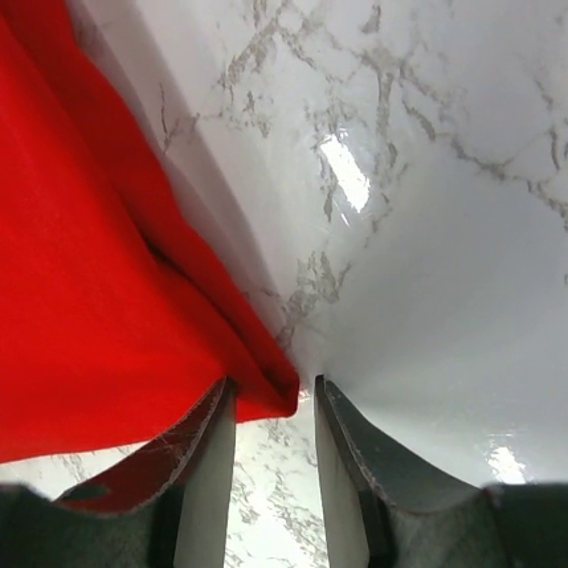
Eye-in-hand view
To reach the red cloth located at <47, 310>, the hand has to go left.
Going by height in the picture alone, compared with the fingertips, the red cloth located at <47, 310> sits higher.
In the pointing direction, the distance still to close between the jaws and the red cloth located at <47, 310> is 0.03 m.
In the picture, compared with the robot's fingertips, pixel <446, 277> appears higher.
